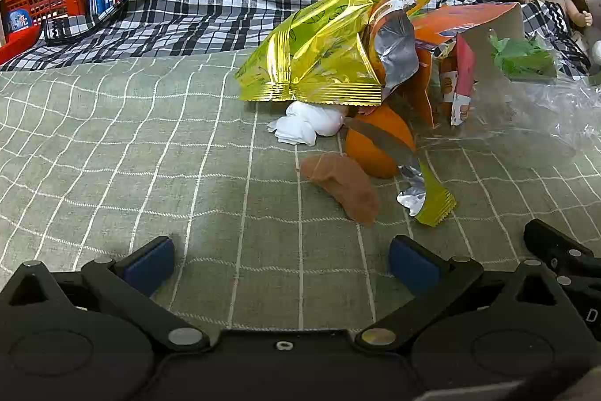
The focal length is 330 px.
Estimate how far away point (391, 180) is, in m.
0.190
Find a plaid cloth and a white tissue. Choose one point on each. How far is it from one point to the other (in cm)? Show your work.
Plaid cloth: at (64, 166), depth ≈ 20.1 cm
White tissue: at (304, 120), depth ≈ 21.5 cm
Offset across the image ≈ 17.5 cm
Depth offset = 21.5 - 20.1 = 1.4 cm
Straight-line distance = sqrt(offset across the image^2 + depth offset^2) = sqrt(17.5^2 + 1.4^2) = 17.6 cm
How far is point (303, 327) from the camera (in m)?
0.122
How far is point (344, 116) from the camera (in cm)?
21.1
